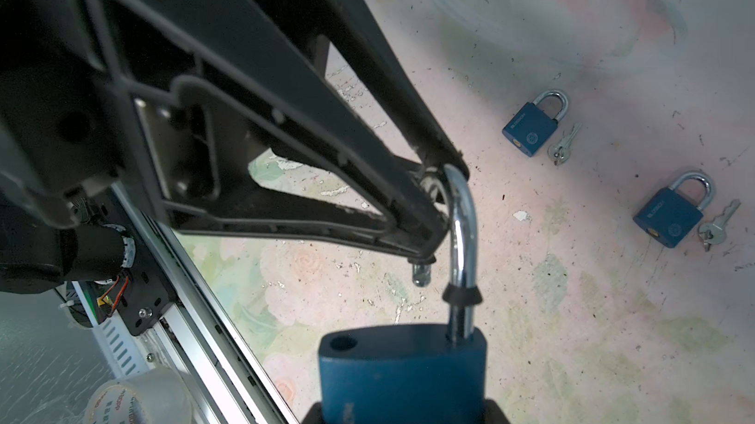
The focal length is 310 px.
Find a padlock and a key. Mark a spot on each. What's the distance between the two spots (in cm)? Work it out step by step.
Padlock: at (668, 217), depth ≈ 26.9 cm
Key: at (711, 230), depth ≈ 27.2 cm
Difference in the image plane ≈ 4.2 cm
Depth difference = 27.2 − 26.9 = 0.3 cm
Distance = √(difference in the image plane² + depth difference²) = √(4.2² + 0.3²) = 4.2 cm
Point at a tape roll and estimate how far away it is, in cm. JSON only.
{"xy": [131, 417], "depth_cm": 35.9}
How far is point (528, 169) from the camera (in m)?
0.31
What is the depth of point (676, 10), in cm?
29.8
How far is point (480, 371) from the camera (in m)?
0.08
